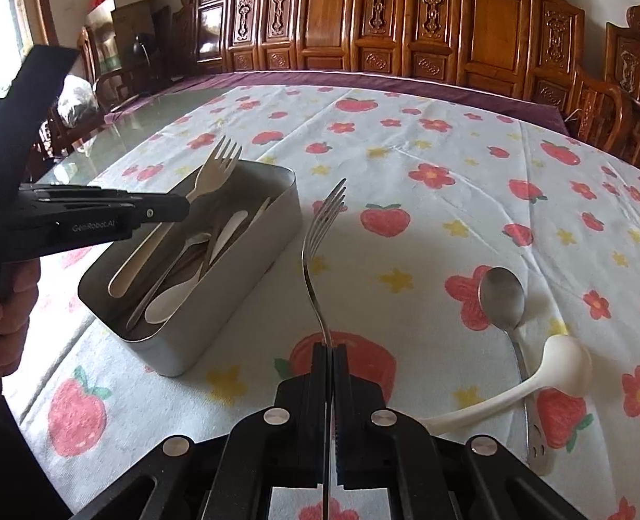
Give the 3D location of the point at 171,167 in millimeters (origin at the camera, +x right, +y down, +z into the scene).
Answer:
(-234, -148, 453)

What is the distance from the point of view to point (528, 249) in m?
0.269

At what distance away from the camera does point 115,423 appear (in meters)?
0.186

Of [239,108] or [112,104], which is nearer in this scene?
[239,108]

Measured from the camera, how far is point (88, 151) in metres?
0.637

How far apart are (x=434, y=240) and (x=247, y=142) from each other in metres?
0.336

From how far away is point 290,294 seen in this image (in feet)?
0.854

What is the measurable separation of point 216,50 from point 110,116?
666 mm

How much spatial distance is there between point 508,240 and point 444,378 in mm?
167

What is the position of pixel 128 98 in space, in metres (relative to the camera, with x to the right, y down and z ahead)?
(-1.079, -0.922, 1.403)

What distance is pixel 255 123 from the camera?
53.3 cm

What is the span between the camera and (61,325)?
0.841 ft

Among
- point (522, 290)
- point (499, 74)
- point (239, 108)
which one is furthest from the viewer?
point (499, 74)

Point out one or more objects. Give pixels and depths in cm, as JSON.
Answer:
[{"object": "carved chairs", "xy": [436, 27], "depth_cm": 92.7}]

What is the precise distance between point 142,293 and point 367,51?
1.274 m

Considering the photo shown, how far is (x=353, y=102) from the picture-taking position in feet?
1.856

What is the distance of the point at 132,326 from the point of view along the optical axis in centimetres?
24.8

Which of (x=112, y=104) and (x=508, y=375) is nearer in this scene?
(x=508, y=375)
